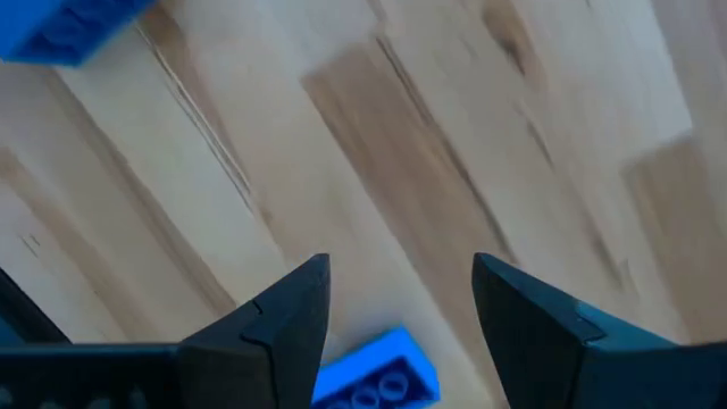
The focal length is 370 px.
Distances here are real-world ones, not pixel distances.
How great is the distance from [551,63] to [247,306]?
147 millimetres

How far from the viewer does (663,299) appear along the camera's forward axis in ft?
0.584

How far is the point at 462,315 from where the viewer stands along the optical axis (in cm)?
18.5

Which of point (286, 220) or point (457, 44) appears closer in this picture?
point (457, 44)

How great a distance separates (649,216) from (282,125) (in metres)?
0.170

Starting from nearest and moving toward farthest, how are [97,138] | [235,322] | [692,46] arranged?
[235,322] < [692,46] < [97,138]

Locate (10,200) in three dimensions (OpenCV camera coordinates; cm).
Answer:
(-17.3, -0.3, 17.6)

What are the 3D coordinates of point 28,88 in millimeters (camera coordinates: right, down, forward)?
(-150, -52, 160)

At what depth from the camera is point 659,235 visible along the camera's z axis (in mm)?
168

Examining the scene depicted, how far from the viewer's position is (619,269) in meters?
0.174

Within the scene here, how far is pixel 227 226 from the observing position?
17.6 centimetres

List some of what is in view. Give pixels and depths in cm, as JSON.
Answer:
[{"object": "blue block", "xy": [375, 376], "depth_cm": 17.7}]

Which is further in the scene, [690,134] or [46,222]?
[46,222]

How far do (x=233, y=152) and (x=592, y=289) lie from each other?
182 mm

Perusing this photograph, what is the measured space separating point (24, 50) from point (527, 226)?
20.7cm

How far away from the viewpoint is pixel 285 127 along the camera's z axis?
161mm

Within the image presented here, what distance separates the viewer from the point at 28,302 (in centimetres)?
19.2

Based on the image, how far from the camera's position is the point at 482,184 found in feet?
0.541
